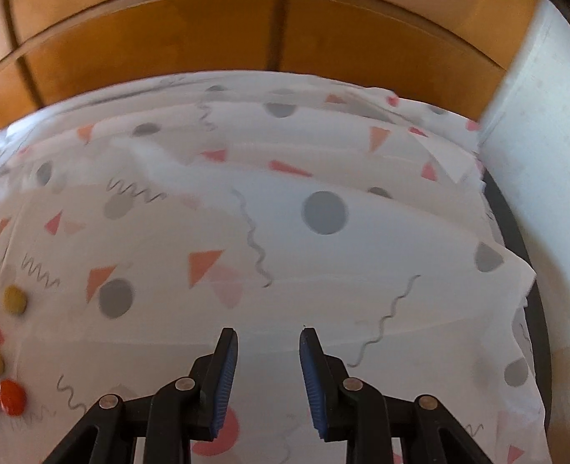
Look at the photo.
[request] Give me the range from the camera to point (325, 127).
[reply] 23 cm
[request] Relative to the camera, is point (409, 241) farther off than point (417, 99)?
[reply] No
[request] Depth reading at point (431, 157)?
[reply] 25 cm
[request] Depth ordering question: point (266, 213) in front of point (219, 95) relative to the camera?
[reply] Yes
